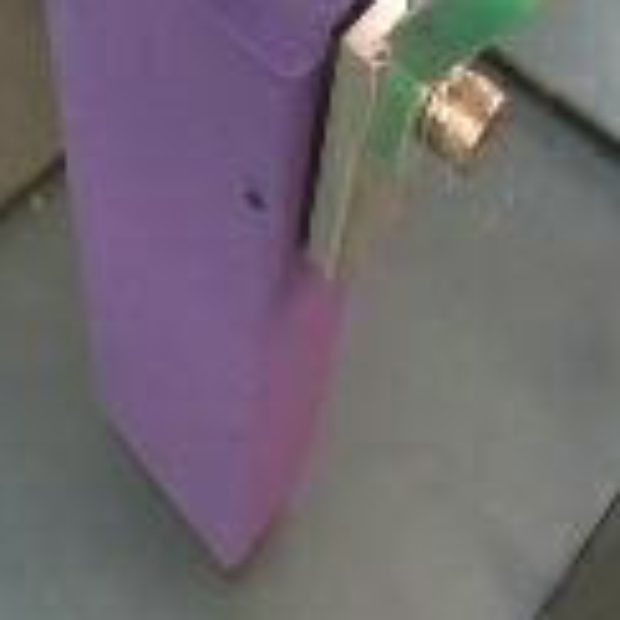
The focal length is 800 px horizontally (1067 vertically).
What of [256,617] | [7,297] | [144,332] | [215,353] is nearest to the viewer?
[215,353]

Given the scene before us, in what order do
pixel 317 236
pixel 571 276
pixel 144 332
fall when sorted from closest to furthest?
pixel 317 236 < pixel 144 332 < pixel 571 276

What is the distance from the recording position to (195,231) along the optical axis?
0.140 metres

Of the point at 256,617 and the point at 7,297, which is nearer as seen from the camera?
the point at 256,617

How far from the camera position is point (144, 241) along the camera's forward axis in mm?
157

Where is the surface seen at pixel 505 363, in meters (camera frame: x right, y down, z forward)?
(0.068, 0.014, 0.299)

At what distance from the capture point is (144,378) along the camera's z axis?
0.197m

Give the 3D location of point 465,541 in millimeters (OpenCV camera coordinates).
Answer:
(48, 55, 268)

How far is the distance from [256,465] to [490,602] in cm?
10.6

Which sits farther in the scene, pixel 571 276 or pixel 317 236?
pixel 571 276

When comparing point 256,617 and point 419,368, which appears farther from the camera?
point 419,368

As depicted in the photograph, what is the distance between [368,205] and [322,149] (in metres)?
0.011

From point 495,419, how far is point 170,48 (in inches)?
7.83

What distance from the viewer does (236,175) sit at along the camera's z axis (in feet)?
0.400

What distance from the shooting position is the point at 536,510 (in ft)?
0.907

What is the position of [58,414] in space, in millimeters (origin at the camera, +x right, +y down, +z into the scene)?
(-86, 27, 263)

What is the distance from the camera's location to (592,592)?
24.9 centimetres

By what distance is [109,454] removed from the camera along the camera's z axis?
26.0 cm

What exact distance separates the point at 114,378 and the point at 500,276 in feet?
0.527

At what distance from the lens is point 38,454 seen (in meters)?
0.256

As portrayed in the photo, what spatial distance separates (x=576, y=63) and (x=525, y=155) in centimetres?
3.5

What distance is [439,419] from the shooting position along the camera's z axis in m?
0.285
